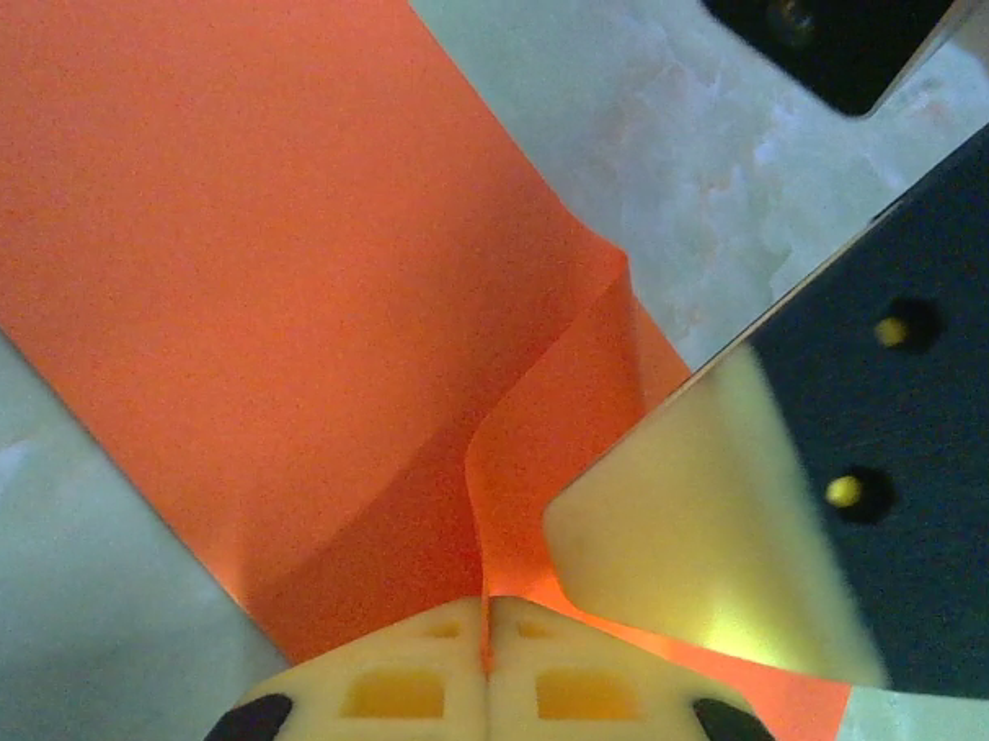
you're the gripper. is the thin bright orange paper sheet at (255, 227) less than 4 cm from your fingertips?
no
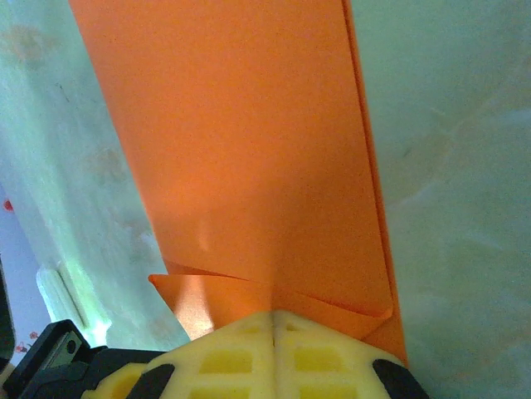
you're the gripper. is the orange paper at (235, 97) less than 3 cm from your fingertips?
no
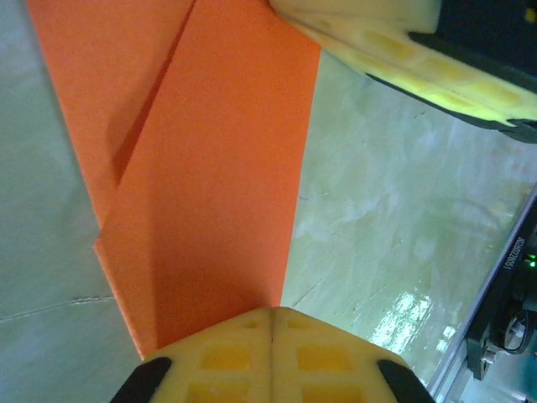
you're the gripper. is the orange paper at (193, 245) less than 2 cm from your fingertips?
no
